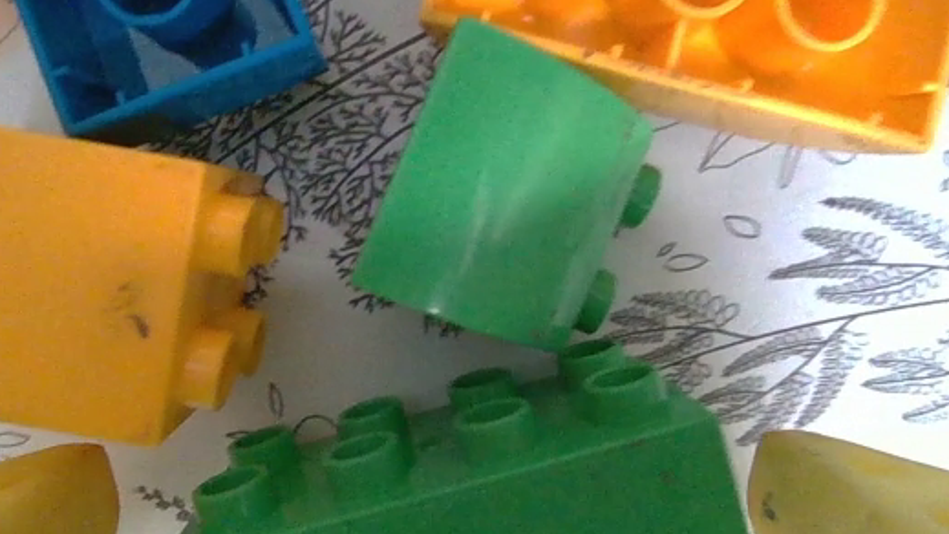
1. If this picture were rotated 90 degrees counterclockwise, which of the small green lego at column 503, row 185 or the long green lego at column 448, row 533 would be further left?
The small green lego
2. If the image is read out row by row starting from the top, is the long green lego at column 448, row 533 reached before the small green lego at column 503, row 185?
No
